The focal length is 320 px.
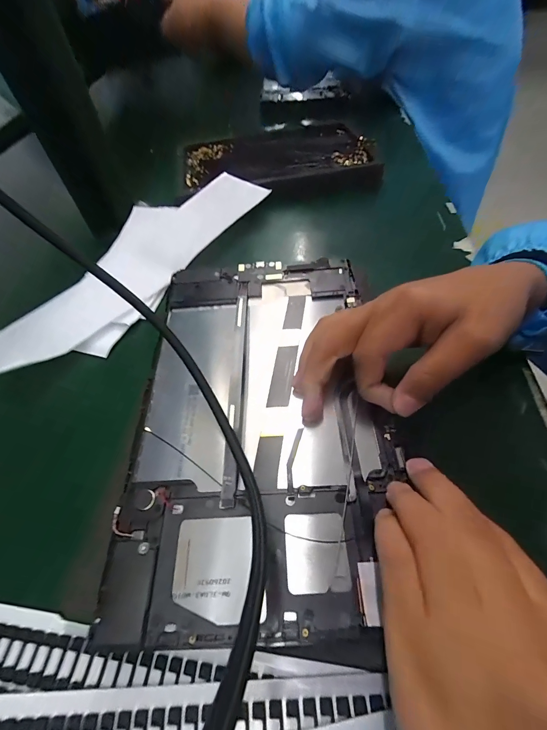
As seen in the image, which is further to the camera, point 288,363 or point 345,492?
point 288,363

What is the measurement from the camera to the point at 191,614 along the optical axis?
5.38 inches

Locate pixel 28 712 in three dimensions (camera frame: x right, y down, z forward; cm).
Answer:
(-10.5, 14.9, 13.5)

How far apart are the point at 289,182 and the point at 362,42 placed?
0.295 metres

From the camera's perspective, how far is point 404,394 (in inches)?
6.31

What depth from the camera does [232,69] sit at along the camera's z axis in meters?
0.558

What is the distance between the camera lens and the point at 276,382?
0.658ft

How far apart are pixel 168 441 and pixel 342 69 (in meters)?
0.642

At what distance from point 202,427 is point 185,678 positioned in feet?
0.369

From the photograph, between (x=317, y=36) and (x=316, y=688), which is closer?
(x=316, y=688)

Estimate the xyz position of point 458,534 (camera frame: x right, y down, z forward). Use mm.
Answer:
(67, 61, 114)

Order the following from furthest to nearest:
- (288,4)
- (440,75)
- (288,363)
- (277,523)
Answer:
(440,75) → (288,4) → (288,363) → (277,523)

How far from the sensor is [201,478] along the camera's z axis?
167mm

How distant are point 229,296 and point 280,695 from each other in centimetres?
22.6

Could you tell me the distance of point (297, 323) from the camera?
22.9 cm

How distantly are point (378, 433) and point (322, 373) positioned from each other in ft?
0.151

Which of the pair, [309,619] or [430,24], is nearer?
[309,619]

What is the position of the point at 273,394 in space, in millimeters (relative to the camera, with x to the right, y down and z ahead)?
(0, 18, 195)

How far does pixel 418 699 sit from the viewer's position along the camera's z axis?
10.0 centimetres

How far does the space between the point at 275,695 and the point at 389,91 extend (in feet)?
2.426

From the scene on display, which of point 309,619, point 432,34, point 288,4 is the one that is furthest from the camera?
point 432,34

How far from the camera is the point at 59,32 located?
23.8cm

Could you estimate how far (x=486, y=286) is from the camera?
0.158 m
